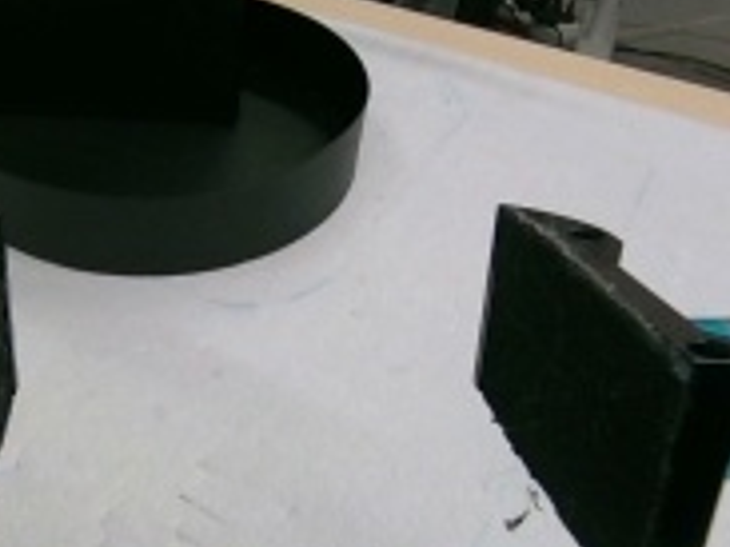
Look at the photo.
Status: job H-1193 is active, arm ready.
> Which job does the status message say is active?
H-1193
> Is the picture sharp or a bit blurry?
A bit blurry
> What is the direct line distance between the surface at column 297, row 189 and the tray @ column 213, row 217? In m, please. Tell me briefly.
Estimated: 0.030 m.
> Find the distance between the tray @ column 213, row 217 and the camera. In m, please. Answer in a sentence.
It's roughly 0.257 m from the lens.
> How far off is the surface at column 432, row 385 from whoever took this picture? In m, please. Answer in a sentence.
It's roughly 0.246 m from the lens.
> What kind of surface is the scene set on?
A white, slightly marked tabletop
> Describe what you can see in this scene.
A round, dark, shallow container with a raised rim sits at the upper left on a white surface, with something black inside or above it. A black gripper finger with a flat pad is at the right, and the edge of another shows at the far left. A light tan edge runs along the top, with a cluttered background beyond it.
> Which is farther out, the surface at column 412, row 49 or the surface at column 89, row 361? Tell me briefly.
Probably the surface at column 412, row 49.
